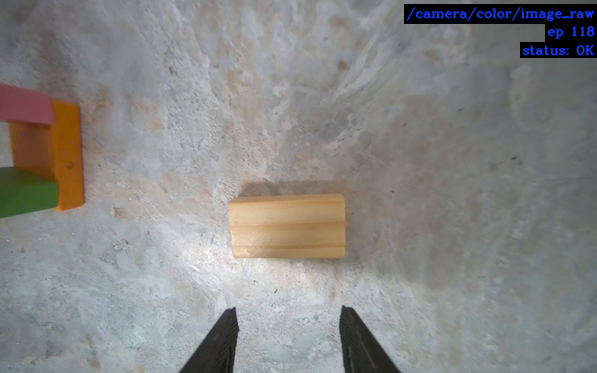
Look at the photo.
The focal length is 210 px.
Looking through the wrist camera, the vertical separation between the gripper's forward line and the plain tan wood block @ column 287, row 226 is 29 mm up.
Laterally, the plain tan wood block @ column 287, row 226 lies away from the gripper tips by 1 mm to the right.
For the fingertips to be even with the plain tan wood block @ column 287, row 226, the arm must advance 28 mm.
